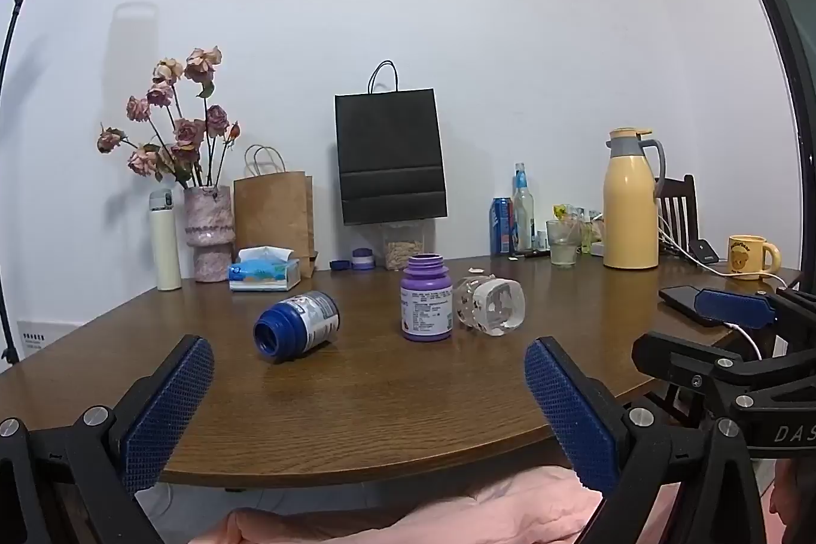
Does the blue bottle at x=298, y=324 lie closer to the camera than the flower vase, or farther from it?
Closer.

Compared with the purple bottle at x=425, y=285, which side is the flower vase on in the image, left or right?
Left.

Can you confirm whether the blue bottle at x=298, y=324 is wider than 10 centimeters? Answer yes or no.
No.

Camera-relative depth: does the purple bottle at x=425, y=285 move closer or farther to get to the flower vase?
Farther.

Which way must the phone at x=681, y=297 move to reach the flower vase, left or right?
Left.

Is the gripper opening of 10 centimeters wide enough to fit around the purple bottle at x=425, y=285? Answer yes or no.
Yes.

